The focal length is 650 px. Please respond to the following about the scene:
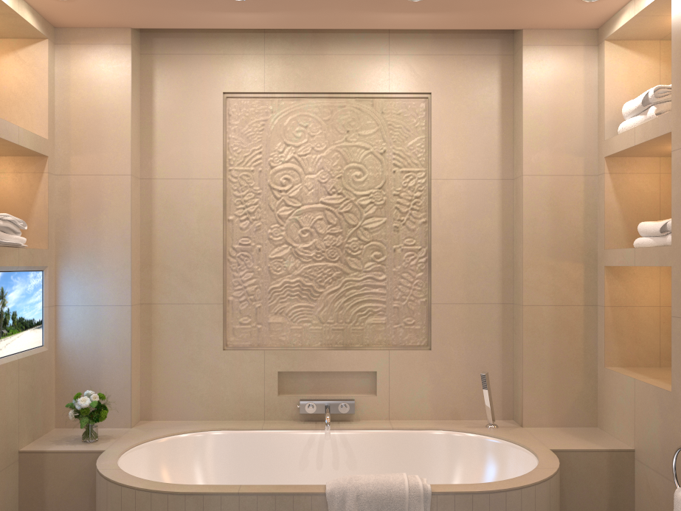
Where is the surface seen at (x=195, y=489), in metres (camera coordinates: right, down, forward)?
(-0.52, 0.83, 2.31)

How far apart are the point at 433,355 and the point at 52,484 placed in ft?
6.16

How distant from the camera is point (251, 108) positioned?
3385 millimetres

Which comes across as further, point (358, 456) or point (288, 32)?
point (288, 32)

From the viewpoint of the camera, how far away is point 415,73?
3383mm

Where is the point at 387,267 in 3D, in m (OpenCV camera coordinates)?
(0.24, 0.06, 3.39)

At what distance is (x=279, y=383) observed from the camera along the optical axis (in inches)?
133

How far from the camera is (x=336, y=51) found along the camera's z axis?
133 inches

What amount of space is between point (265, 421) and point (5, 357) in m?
1.26

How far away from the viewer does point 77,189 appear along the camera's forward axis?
318cm

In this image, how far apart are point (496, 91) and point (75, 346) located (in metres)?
2.47

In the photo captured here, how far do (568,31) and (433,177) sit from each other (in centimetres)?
96

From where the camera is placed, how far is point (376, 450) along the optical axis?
316 cm

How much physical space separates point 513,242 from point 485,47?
101 cm

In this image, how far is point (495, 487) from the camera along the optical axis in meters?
2.35

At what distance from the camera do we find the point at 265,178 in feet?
11.1

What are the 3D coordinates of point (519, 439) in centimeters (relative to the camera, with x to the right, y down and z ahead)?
(82, 84, 300)

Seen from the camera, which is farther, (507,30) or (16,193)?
(507,30)

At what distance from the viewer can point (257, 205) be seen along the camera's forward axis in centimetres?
338

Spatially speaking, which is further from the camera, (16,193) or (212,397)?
(212,397)

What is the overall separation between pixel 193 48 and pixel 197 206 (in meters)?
0.81
